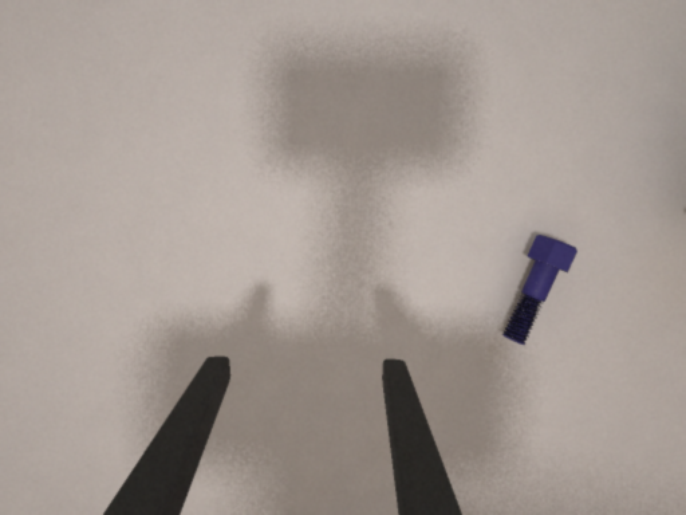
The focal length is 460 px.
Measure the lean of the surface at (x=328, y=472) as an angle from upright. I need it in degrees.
90
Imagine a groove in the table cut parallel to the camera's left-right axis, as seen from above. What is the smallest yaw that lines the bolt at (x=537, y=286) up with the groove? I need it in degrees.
68
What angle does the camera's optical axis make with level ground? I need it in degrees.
83
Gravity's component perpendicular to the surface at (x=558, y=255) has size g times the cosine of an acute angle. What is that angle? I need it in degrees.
2
